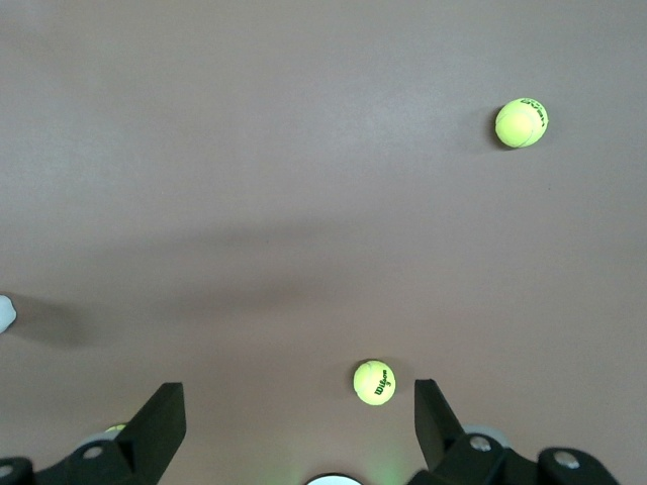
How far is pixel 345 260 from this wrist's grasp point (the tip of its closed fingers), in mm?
469

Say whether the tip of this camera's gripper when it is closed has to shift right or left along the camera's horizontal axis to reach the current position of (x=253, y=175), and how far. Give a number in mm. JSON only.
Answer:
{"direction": "left", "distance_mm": 102}

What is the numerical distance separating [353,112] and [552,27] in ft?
0.995

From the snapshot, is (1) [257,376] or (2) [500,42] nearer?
(2) [500,42]

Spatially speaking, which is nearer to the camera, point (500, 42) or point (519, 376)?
point (500, 42)

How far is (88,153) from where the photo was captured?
60.6 centimetres

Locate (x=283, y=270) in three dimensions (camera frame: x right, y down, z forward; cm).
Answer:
(-6.9, 4.2, 63.6)

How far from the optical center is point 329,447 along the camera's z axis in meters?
0.702

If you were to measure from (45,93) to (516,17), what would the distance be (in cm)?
70.1

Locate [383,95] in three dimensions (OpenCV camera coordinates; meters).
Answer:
(0.085, -0.219, 0.575)

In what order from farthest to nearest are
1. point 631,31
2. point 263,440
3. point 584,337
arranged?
point 263,440 > point 584,337 > point 631,31

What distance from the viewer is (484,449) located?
10.1 centimetres

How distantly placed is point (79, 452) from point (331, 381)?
1.984 ft

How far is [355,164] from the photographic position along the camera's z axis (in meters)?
0.597

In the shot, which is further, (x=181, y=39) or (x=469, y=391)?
(x=469, y=391)

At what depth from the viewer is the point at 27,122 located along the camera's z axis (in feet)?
1.962

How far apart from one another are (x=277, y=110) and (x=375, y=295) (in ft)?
1.075

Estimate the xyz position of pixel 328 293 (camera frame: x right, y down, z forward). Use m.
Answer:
(0.003, 0.081, 0.642)

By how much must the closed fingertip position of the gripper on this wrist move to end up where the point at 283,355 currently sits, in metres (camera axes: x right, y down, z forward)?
(-0.062, 0.130, 0.503)

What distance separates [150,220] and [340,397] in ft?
1.433

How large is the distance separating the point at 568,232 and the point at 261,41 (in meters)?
0.551

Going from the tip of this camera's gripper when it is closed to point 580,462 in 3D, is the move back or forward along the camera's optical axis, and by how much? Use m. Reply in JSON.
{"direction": "back", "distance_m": 0.071}

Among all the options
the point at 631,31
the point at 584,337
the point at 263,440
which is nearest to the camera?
the point at 631,31

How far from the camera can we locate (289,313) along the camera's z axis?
65.1 cm

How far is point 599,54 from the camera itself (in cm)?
55.4

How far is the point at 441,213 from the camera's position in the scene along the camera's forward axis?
609 millimetres

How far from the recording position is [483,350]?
65.4cm
